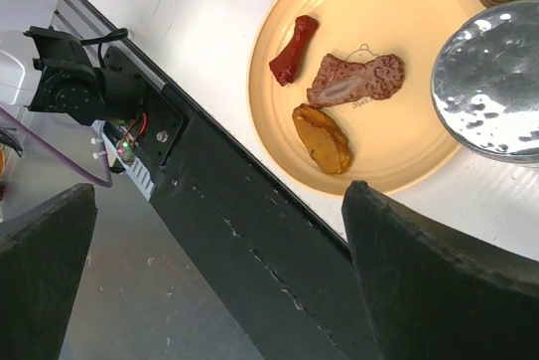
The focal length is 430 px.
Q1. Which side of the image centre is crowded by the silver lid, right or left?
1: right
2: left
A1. 1

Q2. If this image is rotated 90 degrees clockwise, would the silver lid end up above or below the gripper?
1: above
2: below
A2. 2

